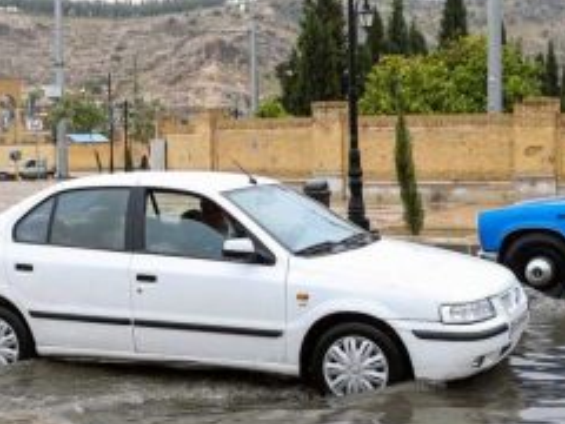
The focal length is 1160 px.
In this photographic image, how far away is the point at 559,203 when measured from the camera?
1270 cm

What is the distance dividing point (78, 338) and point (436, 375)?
9.02 feet

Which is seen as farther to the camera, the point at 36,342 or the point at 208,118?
the point at 208,118

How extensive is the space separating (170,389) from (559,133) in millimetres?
24814

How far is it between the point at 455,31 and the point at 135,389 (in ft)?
174

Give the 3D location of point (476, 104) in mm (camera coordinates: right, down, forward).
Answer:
(8585, -4737, 50835)

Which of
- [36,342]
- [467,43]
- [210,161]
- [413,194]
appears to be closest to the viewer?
[36,342]

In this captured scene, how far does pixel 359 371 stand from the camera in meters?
7.72

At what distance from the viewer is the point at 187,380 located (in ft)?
28.4

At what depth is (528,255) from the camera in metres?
12.8

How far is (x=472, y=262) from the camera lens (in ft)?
27.6

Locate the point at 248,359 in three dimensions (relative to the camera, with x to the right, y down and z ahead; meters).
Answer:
(-0.23, 1.02, 8.09)

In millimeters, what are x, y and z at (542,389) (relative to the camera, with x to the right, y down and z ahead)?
(1812, 1239, 8020)

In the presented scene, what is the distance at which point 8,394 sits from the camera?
8438mm

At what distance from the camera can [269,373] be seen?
8369 mm

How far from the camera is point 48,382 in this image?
28.4 ft

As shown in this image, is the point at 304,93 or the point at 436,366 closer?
the point at 436,366

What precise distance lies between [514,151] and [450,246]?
498 inches

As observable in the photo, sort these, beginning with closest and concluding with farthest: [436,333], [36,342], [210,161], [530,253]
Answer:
1. [436,333]
2. [36,342]
3. [530,253]
4. [210,161]

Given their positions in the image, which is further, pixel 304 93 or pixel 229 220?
pixel 304 93

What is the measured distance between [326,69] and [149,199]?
145ft

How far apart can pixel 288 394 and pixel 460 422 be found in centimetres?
152

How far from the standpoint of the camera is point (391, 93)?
48969mm
